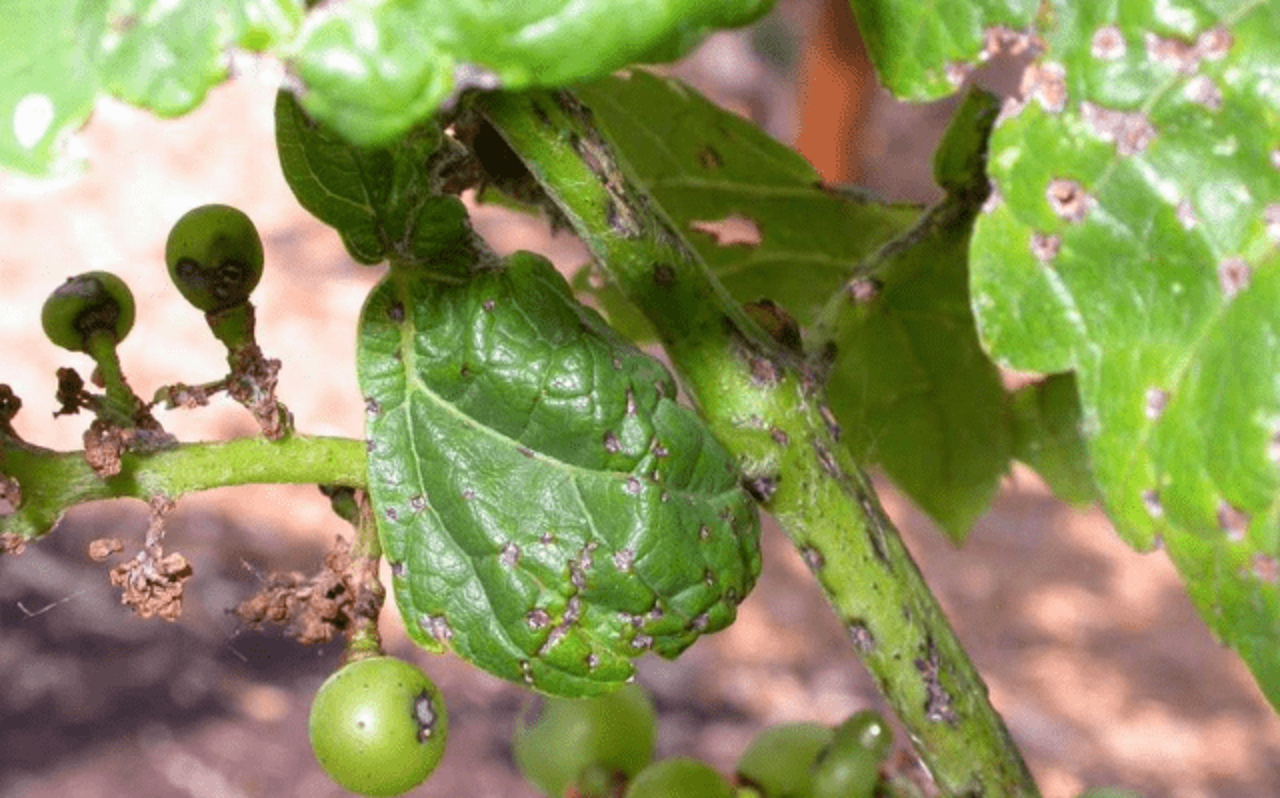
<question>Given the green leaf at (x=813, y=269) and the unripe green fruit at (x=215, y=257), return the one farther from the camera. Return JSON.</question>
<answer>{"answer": "green leaf"}</answer>
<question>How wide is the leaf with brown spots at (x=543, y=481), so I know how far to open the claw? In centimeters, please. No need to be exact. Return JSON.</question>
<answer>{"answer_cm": 3}</answer>
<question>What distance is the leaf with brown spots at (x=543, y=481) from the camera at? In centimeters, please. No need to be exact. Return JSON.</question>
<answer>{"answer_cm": 14}</answer>
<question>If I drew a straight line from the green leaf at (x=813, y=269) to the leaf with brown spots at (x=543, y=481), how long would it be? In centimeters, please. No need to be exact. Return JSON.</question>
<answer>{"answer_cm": 7}</answer>
